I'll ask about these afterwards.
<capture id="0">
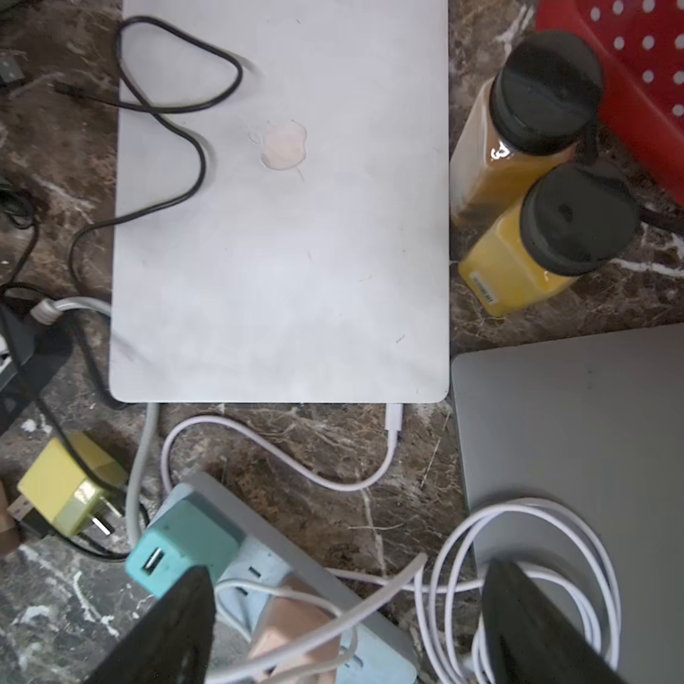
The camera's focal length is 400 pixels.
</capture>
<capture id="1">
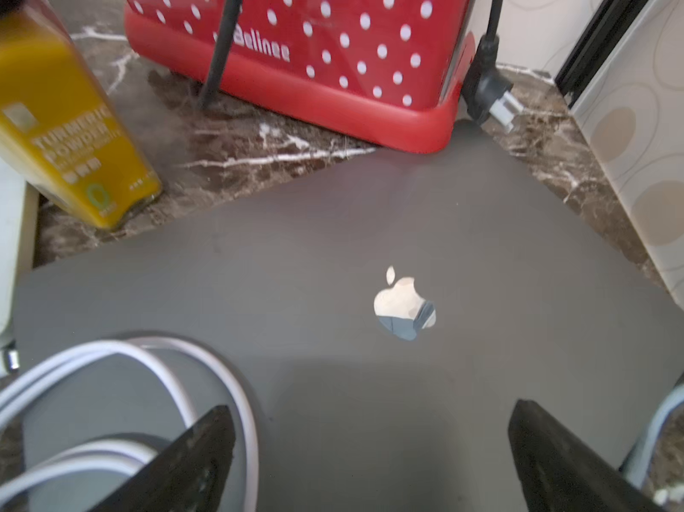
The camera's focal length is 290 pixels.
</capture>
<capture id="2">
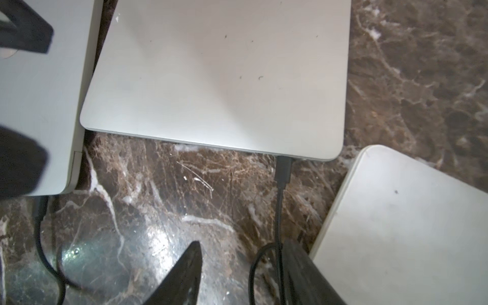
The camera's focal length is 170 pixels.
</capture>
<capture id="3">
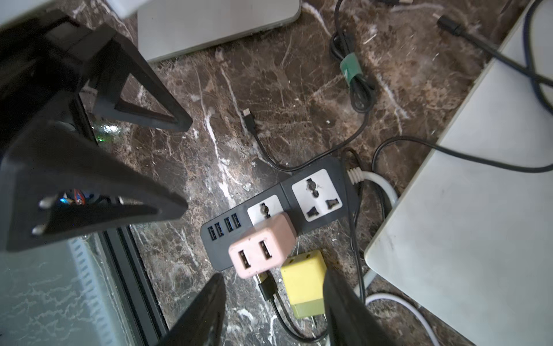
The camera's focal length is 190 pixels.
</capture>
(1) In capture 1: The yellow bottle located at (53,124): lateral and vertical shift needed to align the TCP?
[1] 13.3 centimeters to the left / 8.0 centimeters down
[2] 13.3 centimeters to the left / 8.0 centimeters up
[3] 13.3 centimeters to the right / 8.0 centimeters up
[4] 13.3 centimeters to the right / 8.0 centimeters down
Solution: [2] 13.3 centimeters to the left / 8.0 centimeters up
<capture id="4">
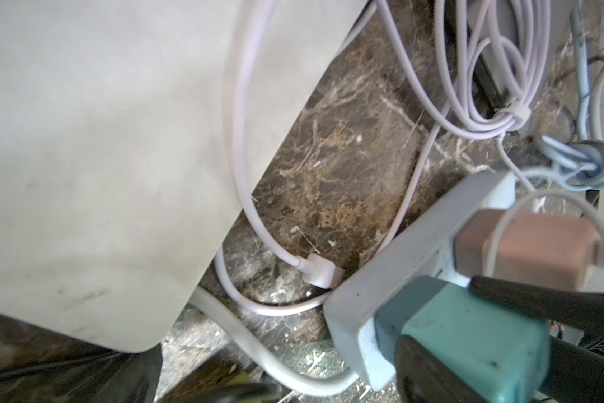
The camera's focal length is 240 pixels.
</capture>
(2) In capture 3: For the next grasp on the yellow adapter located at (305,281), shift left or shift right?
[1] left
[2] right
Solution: [2] right
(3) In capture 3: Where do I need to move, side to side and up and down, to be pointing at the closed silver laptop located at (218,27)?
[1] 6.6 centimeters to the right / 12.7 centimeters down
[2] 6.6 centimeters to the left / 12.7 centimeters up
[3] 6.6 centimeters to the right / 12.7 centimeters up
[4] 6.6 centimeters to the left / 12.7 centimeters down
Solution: [2] 6.6 centimeters to the left / 12.7 centimeters up
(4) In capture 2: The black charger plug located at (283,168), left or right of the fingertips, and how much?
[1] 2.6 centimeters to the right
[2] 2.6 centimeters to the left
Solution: [1] 2.6 centimeters to the right
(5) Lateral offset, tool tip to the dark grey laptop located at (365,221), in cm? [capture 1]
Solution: 0.7 centimeters to the left
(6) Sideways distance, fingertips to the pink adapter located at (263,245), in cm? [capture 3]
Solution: 0.9 centimeters to the left
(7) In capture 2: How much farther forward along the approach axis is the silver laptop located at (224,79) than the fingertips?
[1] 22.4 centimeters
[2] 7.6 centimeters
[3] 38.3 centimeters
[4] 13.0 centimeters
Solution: [2] 7.6 centimeters
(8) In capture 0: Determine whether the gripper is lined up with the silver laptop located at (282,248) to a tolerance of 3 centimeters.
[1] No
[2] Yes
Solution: [1] No
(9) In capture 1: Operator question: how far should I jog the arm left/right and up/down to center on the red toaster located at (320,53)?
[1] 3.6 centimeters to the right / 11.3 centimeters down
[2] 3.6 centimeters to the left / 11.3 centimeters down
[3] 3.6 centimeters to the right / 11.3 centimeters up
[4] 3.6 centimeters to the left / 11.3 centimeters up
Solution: [4] 3.6 centimeters to the left / 11.3 centimeters up
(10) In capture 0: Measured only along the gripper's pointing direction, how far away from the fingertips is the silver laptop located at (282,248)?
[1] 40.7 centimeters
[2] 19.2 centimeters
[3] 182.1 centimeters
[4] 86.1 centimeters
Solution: [2] 19.2 centimeters
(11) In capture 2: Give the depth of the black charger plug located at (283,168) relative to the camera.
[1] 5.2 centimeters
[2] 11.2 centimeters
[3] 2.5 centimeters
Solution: [2] 11.2 centimeters
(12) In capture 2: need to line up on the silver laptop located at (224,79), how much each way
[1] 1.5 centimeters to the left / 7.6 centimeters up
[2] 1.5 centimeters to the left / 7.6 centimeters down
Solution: [1] 1.5 centimeters to the left / 7.6 centimeters up
